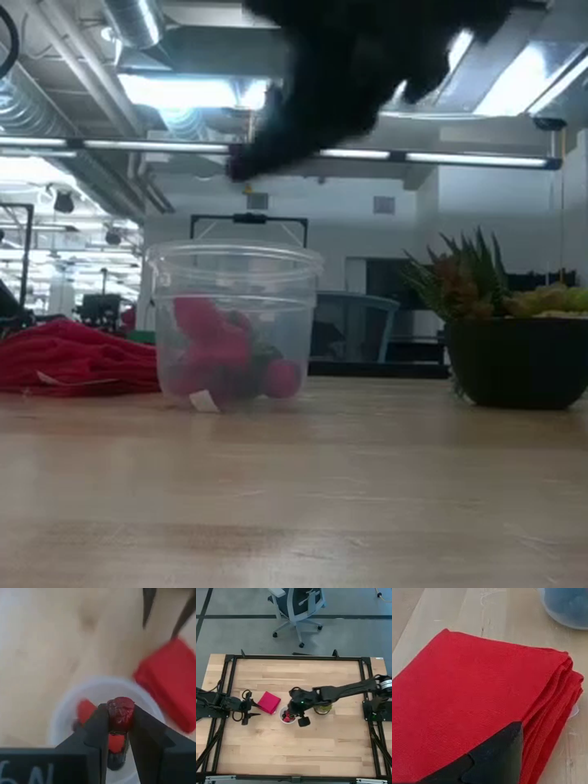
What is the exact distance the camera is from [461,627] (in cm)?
25.1

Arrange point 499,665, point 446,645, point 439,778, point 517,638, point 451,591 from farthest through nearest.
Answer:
point 451,591 → point 517,638 → point 446,645 → point 499,665 → point 439,778

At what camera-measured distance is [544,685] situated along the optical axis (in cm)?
13.4

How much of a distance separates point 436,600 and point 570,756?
0.696 ft

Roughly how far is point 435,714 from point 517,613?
137 millimetres

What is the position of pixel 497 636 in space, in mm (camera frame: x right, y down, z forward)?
(7, -42, 234)

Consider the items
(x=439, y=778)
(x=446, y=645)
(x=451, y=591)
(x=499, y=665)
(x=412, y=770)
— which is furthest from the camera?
(x=451, y=591)

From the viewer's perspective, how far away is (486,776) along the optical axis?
0.065 m

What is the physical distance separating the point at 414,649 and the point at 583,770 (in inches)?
6.76

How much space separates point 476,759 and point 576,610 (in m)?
0.161

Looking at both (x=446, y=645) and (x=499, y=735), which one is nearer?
(x=499, y=735)

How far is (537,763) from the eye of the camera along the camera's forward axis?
0.139 m

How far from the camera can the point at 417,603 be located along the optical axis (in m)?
0.291

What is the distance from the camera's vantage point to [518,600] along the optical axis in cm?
26.3

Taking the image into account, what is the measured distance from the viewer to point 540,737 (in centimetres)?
13.3

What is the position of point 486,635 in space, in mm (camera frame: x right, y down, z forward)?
(-2, -43, 238)

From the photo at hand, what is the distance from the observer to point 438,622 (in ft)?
0.862

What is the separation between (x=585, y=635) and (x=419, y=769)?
15.9 centimetres

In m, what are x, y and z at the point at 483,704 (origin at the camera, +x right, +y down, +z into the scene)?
(-0.003, 0.010, 0.147)

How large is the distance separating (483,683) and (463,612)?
13.2 centimetres

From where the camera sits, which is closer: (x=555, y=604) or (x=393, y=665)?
(x=555, y=604)

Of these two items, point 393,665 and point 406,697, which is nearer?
point 406,697

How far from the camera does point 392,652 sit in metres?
0.247
